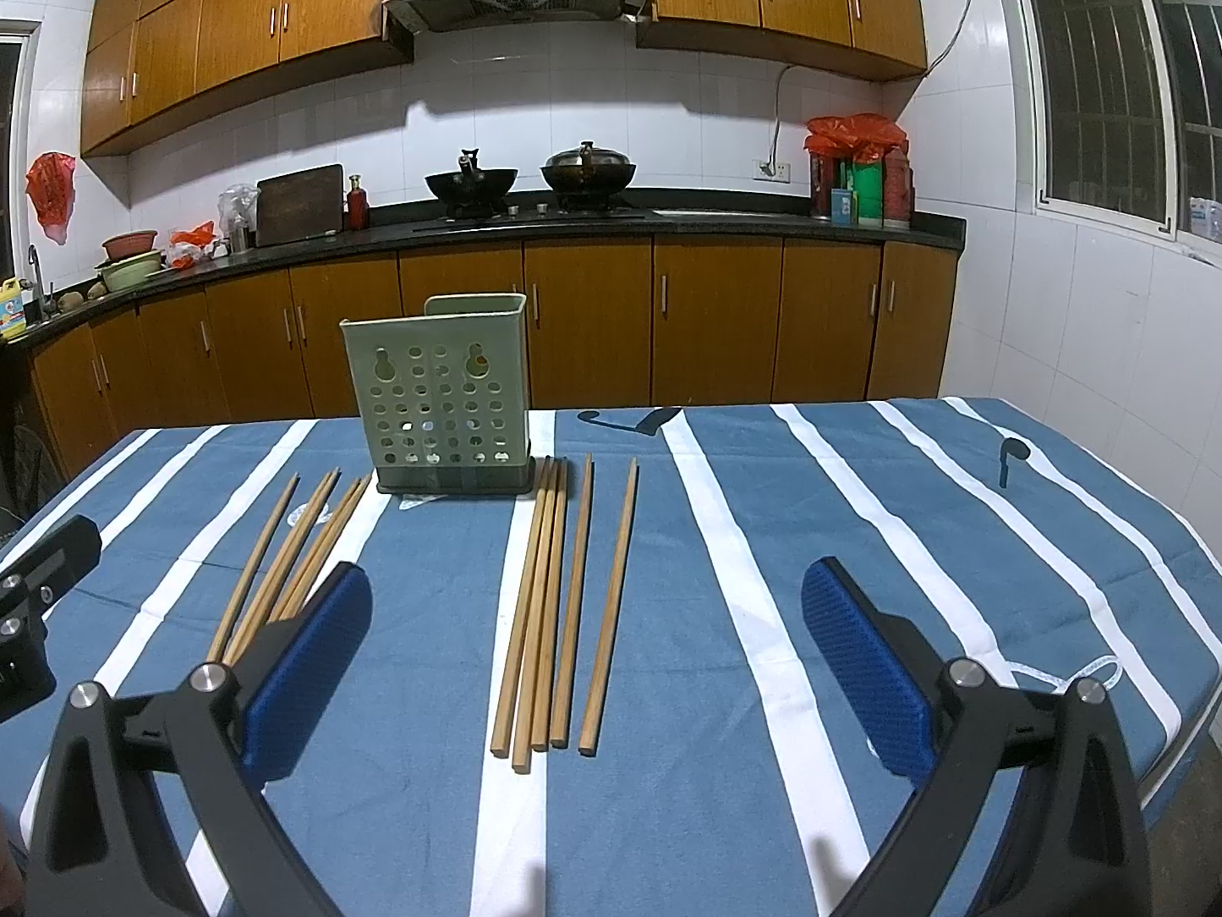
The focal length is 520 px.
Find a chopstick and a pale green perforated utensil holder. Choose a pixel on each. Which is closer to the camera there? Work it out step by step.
Chopstick: at (590, 731), depth ~ 20.7 cm
Pale green perforated utensil holder: at (440, 384), depth ~ 36.1 cm
Comparison: 20.7 < 36.1
Closer: chopstick
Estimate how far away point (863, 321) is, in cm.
158.6
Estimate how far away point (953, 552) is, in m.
0.300
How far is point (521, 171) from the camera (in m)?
1.844
